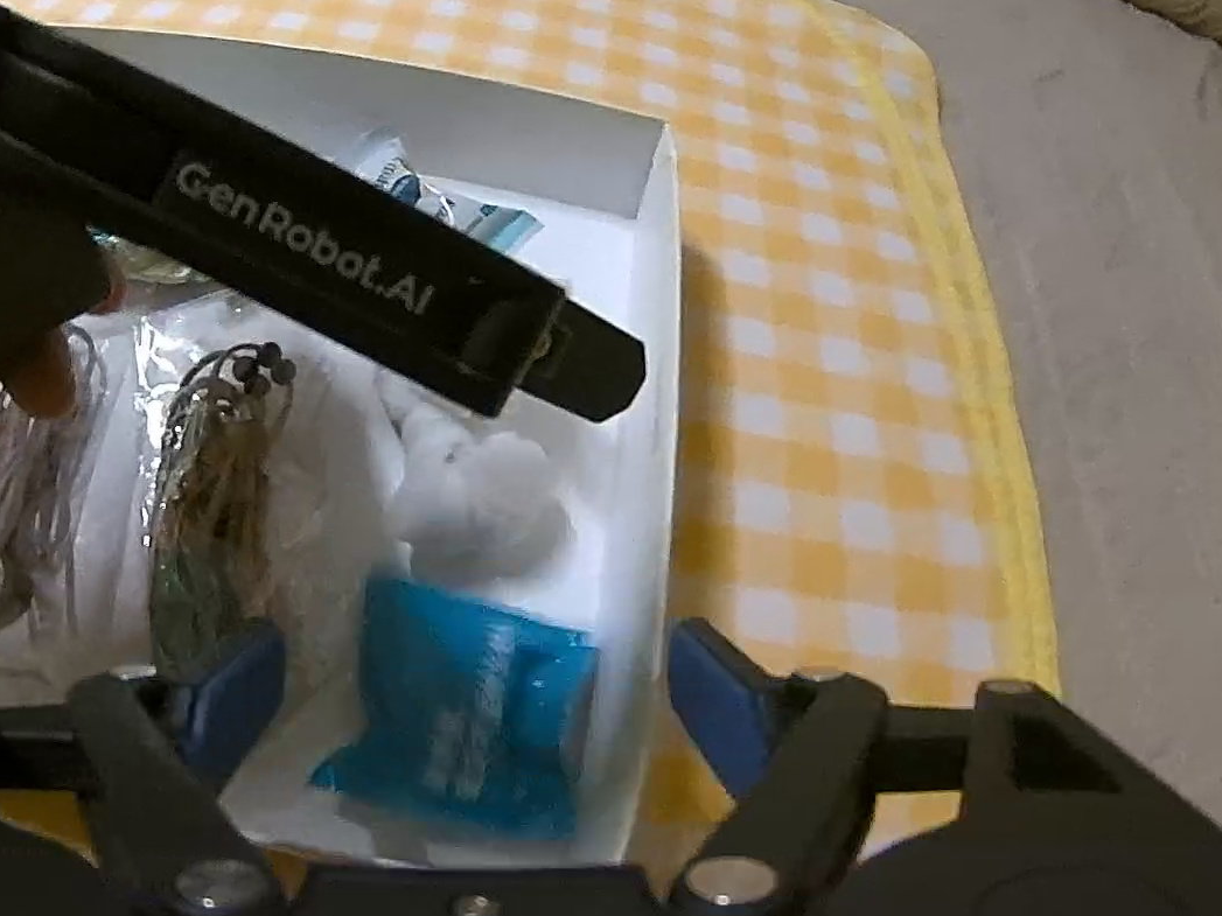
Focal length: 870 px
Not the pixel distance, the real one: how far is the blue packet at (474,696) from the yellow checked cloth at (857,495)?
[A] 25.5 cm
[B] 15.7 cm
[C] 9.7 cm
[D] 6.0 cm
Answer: B
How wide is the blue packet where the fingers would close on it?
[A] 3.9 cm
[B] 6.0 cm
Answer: B
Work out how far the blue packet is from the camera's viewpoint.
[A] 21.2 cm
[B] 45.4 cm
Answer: A
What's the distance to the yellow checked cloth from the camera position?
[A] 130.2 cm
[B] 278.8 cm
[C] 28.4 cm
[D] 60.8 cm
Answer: C
